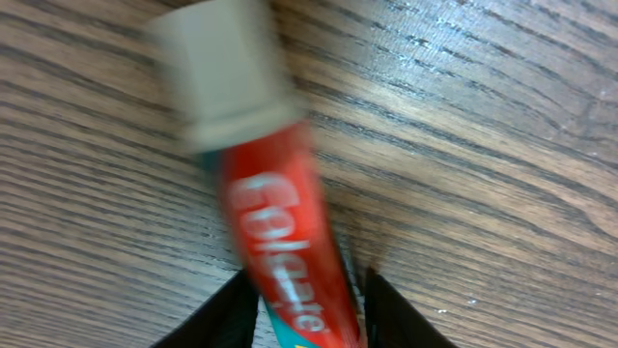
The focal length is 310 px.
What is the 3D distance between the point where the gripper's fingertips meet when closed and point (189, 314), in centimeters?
4.1

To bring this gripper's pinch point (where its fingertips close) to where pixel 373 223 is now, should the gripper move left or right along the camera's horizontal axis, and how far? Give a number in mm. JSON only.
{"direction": "right", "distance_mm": 19}

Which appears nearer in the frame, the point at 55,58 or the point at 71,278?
the point at 55,58

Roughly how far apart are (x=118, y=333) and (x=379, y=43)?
0.400ft

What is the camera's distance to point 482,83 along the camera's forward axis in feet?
0.235

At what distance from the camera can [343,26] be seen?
6.7 cm

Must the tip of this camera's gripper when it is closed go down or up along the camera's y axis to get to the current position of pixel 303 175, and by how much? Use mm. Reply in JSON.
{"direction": "up", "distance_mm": 34}

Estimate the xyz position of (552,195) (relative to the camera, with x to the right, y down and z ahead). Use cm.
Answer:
(6.5, 0.6, 8.4)

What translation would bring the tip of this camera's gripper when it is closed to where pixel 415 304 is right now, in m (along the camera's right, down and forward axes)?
(0.035, 0.007, 0.005)

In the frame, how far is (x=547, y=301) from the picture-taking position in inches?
3.91

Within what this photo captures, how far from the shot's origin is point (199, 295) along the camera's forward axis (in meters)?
0.099

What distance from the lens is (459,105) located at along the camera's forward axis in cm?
7.4

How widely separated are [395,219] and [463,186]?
2.0cm

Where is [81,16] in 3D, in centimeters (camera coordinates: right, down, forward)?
(-4.9, -3.4, 6.7)

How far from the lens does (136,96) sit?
73 millimetres

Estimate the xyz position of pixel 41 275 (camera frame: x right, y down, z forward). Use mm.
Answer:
(-83, 31, 96)

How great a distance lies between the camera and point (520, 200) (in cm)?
8.4

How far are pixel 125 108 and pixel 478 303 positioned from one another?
0.382ft

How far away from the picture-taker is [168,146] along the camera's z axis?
3.09 inches

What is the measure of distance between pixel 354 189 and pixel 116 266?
75 millimetres

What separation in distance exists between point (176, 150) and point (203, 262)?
35 millimetres

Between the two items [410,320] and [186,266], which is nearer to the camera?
[410,320]

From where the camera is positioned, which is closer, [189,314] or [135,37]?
[135,37]

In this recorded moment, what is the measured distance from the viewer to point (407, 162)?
80 mm
